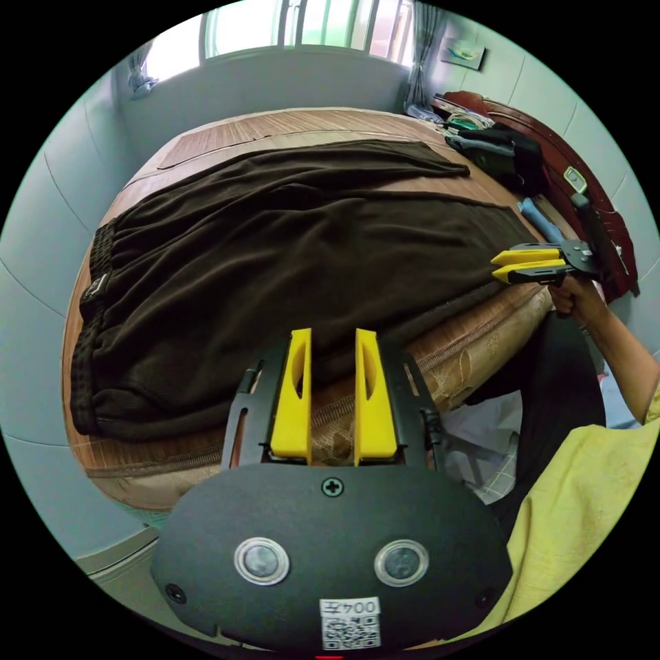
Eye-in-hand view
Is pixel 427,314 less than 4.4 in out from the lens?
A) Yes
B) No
B

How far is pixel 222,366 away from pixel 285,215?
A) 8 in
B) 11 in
A

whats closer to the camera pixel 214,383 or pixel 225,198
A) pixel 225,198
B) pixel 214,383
B

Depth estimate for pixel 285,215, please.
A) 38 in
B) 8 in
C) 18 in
B

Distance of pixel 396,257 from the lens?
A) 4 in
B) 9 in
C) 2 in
B

